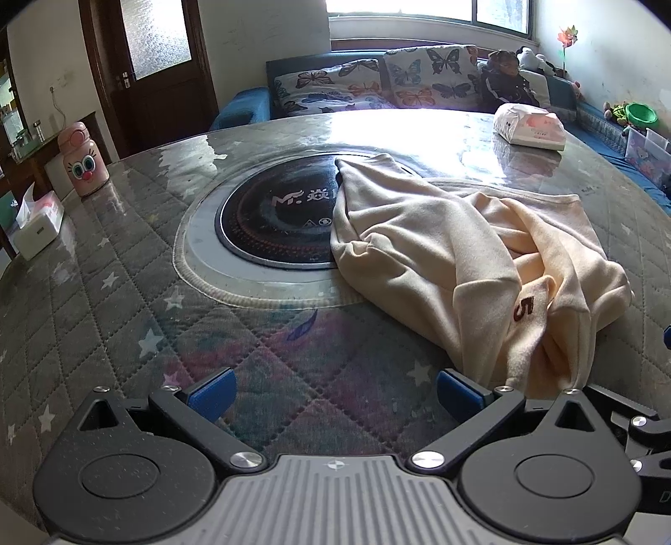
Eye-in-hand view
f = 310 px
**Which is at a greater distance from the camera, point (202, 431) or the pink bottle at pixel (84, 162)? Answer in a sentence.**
Out of point (202, 431) and the pink bottle at pixel (84, 162), the one further from the camera is the pink bottle at pixel (84, 162).

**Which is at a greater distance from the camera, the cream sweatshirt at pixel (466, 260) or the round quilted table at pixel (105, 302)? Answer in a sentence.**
Out of the cream sweatshirt at pixel (466, 260) and the round quilted table at pixel (105, 302), the one further from the camera is the round quilted table.

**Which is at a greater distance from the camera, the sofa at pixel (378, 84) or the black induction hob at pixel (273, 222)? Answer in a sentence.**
Out of the sofa at pixel (378, 84) and the black induction hob at pixel (273, 222), the one further from the camera is the sofa.

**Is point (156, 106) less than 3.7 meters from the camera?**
yes

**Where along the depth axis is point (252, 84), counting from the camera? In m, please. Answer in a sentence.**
The z-distance from the camera to point (252, 84) is 1.591 meters.

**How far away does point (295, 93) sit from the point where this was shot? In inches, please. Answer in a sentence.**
From the lens, point (295, 93) is about 58.0 inches away.

